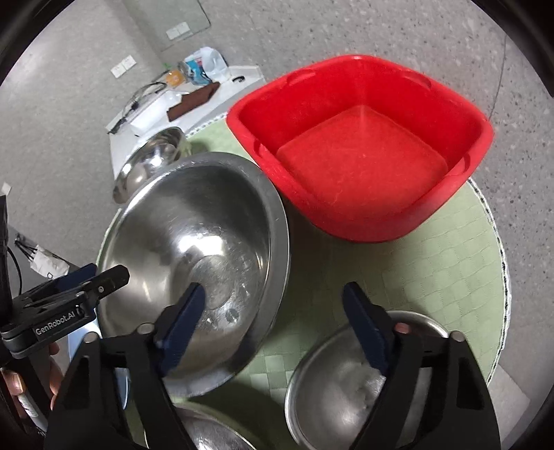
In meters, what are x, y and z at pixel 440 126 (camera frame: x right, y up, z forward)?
(0.197, 0.122, 0.168)

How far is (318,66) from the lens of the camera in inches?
8.54

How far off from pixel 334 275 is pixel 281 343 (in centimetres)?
8.5

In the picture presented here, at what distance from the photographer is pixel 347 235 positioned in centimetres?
12.8

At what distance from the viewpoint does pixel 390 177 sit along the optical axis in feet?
0.695

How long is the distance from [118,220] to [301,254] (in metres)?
0.208

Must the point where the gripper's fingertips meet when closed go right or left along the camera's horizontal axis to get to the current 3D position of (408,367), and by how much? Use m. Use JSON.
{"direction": "right", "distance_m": 0.042}

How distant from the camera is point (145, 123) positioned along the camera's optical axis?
0.826 metres

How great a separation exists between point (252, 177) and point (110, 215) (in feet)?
6.282

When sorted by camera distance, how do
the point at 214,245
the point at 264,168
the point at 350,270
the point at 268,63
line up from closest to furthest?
the point at 264,168 < the point at 350,270 < the point at 214,245 < the point at 268,63

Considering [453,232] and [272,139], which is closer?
[453,232]

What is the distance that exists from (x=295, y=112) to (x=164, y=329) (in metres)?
0.280

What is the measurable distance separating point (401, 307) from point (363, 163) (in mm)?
167

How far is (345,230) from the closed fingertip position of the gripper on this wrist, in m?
0.058

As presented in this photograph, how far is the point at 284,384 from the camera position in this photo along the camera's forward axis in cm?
16.5

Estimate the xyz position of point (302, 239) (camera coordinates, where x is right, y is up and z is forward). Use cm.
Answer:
(3.1, -0.9, 22.4)

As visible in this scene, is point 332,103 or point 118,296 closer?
point 118,296

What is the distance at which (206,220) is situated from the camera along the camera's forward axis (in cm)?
22.3

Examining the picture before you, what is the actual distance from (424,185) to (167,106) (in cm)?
108.9

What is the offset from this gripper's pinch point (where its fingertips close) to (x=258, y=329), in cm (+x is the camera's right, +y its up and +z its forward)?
(-0.9, -1.9, -1.8)

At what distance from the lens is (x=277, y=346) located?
18.4 centimetres

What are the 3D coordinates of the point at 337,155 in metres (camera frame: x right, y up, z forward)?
(0.080, 0.093, 0.246)

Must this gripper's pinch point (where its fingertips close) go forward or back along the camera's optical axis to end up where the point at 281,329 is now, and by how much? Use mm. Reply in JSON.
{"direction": "forward", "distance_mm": 60}

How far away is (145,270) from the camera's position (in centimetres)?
20.9

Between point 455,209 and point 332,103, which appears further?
point 332,103

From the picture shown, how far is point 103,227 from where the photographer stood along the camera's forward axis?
57.67 inches

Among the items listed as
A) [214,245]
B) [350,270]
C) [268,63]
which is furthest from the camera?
[268,63]
